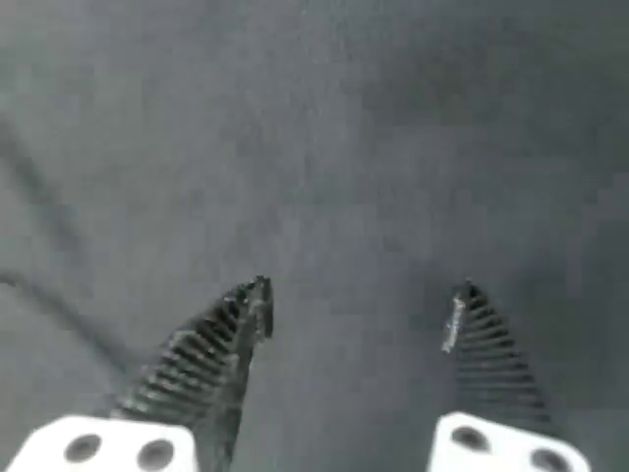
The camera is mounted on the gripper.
The real-world distance between the surface at <296, 375> and the surface at <367, 200> is approximately 3.5 inches.
The real-world distance between the surface at <139, 147> and the surface at <23, 295> is approximately 3.4 inches.
The real-world distance between the surface at <623, 143> and the surface at <427, 115> is approximately 3.0 inches.
Looking through the camera, the surface at <250, 384> is about 8.3 inches away.
